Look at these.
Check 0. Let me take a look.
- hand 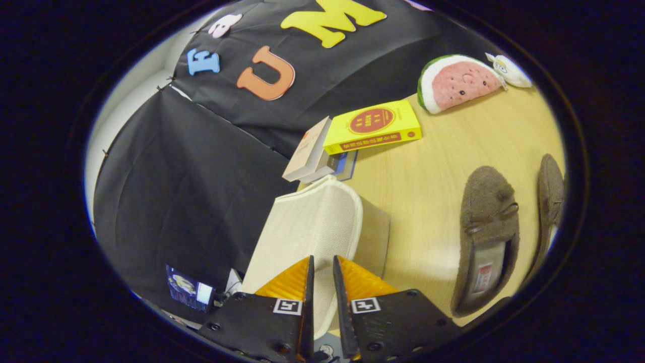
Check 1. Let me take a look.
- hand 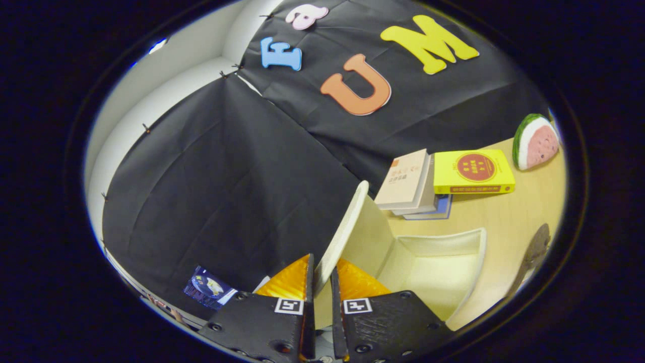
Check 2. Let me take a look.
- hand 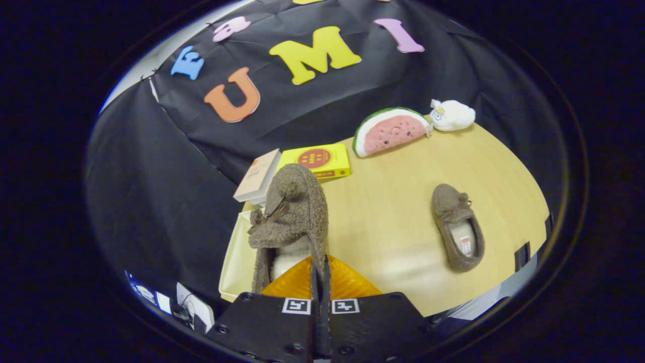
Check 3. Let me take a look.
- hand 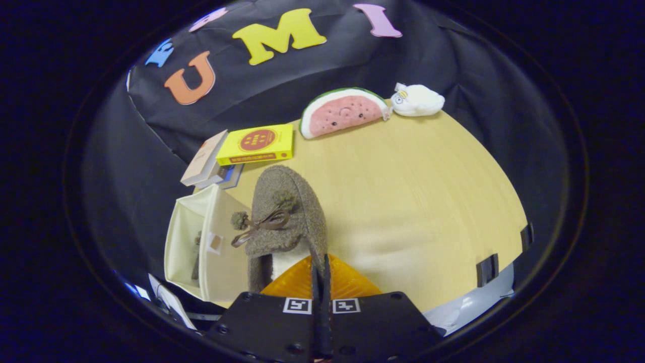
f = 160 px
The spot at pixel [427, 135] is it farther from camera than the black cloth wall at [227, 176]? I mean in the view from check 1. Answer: No.
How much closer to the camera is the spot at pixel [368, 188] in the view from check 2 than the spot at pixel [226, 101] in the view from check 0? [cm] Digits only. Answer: 29
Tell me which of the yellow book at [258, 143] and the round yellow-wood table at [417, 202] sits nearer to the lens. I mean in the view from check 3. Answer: round yellow-wood table
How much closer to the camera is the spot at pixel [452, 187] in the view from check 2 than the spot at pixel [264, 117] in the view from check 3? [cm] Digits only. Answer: 41
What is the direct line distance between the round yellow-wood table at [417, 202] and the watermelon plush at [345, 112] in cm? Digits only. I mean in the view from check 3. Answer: 35
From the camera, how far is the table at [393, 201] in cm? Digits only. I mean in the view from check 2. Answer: 40
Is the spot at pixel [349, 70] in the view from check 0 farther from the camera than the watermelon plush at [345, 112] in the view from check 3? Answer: Yes.
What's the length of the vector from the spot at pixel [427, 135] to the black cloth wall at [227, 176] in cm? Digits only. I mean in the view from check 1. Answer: 106
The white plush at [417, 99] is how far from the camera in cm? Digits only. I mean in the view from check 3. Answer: 38
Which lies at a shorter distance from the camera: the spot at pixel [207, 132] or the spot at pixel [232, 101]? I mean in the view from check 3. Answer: spot at pixel [232, 101]
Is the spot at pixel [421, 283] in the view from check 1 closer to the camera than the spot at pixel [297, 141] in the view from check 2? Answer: Yes.
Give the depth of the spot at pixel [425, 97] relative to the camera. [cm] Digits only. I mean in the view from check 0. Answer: 29
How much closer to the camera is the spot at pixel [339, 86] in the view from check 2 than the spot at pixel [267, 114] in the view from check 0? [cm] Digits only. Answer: 18
